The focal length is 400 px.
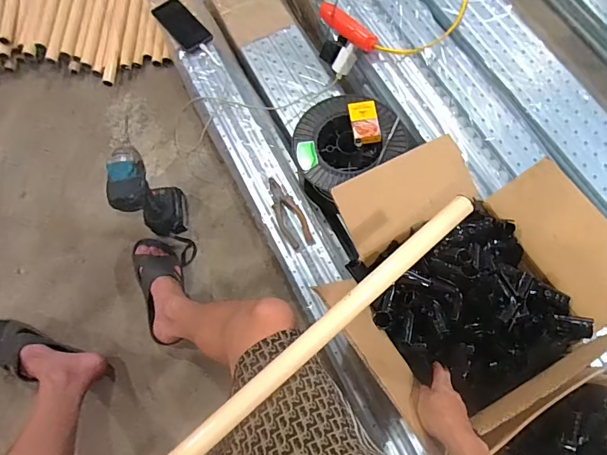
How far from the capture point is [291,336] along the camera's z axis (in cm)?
49.7

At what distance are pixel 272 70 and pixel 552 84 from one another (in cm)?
71.7

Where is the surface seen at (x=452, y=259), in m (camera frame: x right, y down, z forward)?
(0.260, 0.056, 0.669)

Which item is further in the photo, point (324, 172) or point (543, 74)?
point (543, 74)

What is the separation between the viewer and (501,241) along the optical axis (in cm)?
69.9

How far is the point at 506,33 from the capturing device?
104.7cm

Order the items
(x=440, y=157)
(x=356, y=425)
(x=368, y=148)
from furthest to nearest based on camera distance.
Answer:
(x=368, y=148) > (x=440, y=157) > (x=356, y=425)

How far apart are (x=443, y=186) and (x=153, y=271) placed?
0.640m

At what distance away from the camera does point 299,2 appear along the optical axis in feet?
3.847

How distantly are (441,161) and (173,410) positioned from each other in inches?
30.12

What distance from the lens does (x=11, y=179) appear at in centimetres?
115.0

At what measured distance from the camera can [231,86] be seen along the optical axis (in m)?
1.005

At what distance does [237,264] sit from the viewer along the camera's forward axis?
0.992m

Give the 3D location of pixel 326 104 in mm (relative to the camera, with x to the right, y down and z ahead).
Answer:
(57, -271, 913)

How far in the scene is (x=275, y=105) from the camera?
1.060m

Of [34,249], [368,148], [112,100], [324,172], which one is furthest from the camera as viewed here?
[112,100]

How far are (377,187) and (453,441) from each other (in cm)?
43.6

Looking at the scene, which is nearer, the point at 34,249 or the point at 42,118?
the point at 34,249

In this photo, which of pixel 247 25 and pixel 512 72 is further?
pixel 247 25

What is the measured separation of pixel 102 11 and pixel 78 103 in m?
0.280

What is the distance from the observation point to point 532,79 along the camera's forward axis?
0.990 m

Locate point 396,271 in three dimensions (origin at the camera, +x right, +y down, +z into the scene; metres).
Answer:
(0.115, 0.054, 0.481)

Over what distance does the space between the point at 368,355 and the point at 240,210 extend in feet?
1.860
